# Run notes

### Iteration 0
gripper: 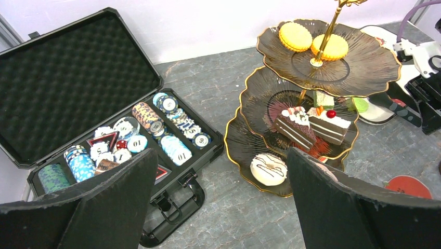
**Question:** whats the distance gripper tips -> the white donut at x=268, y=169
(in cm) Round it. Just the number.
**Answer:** 29

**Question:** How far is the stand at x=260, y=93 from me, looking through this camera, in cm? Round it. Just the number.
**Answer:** 39


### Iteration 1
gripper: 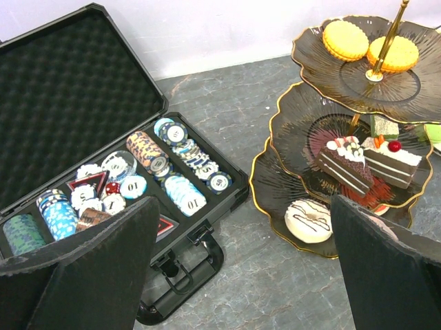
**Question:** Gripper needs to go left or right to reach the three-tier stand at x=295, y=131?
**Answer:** right

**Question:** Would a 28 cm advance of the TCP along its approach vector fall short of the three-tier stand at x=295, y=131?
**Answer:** no

